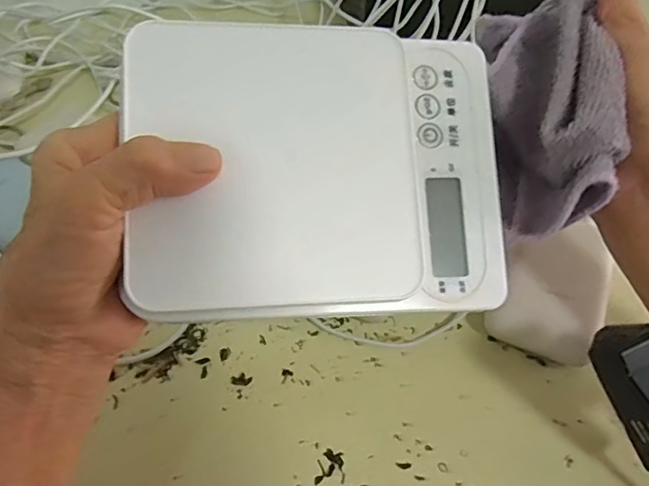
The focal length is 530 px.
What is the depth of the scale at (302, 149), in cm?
23.4
